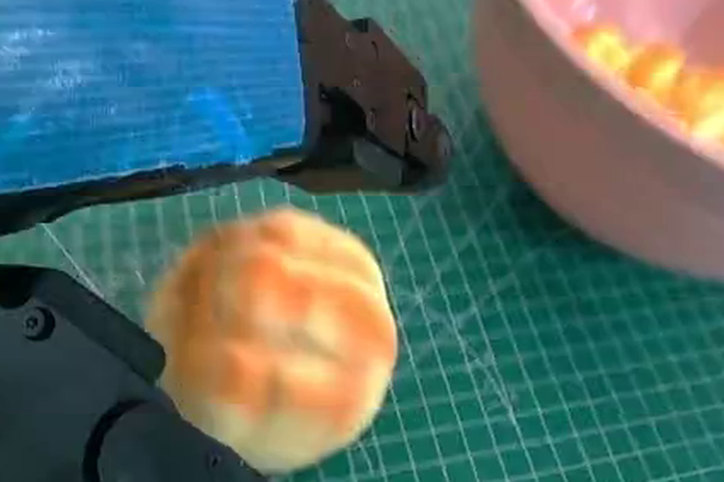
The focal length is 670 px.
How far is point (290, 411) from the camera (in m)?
0.137
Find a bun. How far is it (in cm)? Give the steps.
Pixel: (270, 334)
Opposite edges: (241, 217), (310, 464)
Apparent size = sqrt((310 - 241)**2 + (464 - 217)**2) = 256 px
Physical size ~ 5.7 cm
Depth = focal length * physical size / apparent size = 670 * 5.7 / 256 = 14.9 cm
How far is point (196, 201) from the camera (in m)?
0.221
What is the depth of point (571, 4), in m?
0.263
